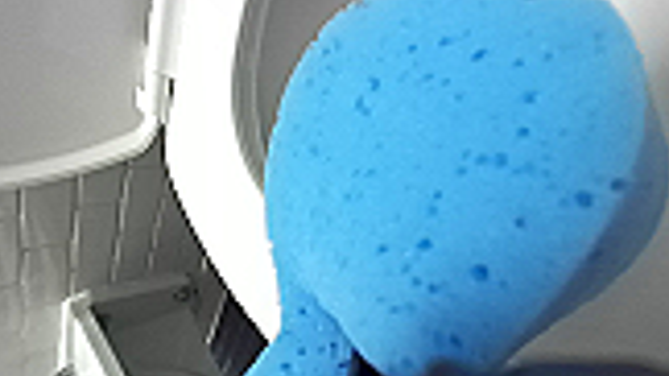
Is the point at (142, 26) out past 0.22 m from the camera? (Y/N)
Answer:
Y
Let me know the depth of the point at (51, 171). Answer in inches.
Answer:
11.7
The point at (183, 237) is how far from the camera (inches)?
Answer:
33.0
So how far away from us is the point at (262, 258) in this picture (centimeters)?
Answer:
25.7
